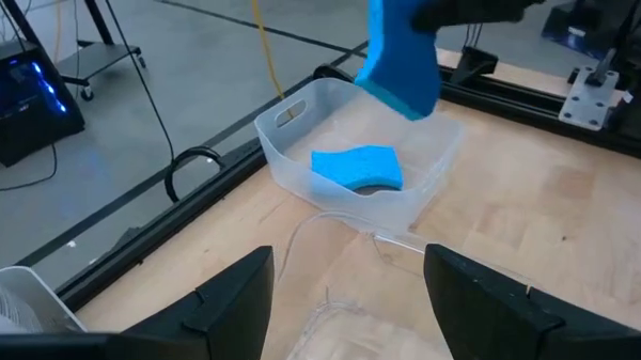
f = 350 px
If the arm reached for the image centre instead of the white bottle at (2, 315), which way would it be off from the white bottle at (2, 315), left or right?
right
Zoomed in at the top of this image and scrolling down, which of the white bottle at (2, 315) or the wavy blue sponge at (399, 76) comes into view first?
the wavy blue sponge
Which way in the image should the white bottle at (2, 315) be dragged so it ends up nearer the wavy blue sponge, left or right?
right
